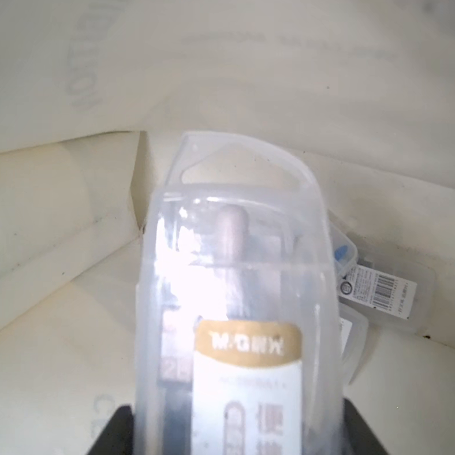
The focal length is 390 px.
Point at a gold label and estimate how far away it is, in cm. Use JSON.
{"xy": [243, 343], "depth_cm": 7.0}
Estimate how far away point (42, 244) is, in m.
0.236
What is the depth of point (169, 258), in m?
0.080
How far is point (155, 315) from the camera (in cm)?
7.7
